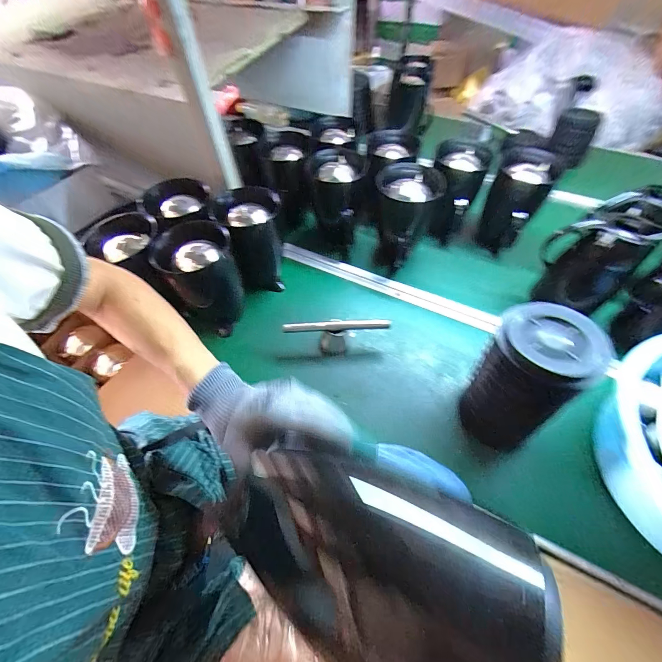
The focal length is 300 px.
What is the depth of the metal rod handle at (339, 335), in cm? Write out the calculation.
Endpoints: (282, 329), (389, 328)
Actual size ≈ 20.8 cm
Size in pixels = sqrt((389 - 282)^2 + (329 - 328)^2) = 107 px
Depth = focal length * actual size / size in pixels = 300 * 20.8 / 107 = 58.3 cm
